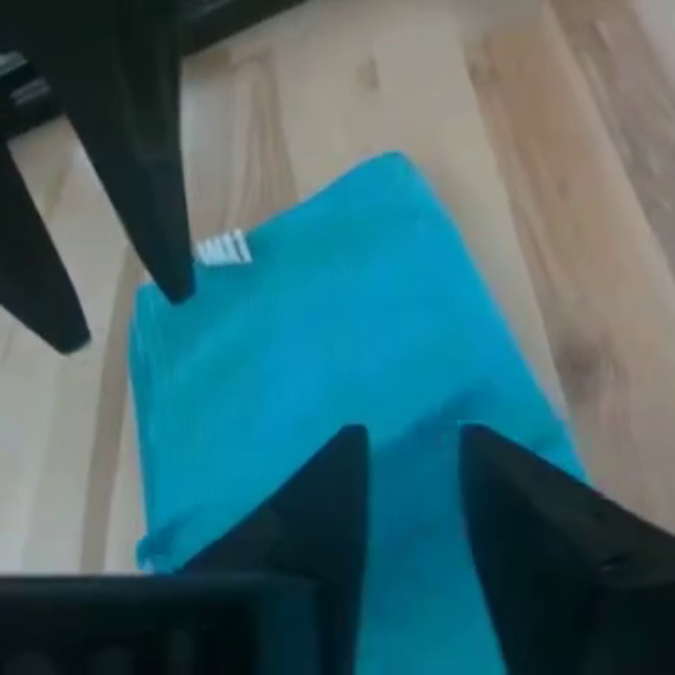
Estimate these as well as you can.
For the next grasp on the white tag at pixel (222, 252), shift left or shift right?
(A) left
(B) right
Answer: A
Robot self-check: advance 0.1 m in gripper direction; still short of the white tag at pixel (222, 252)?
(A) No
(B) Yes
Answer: B
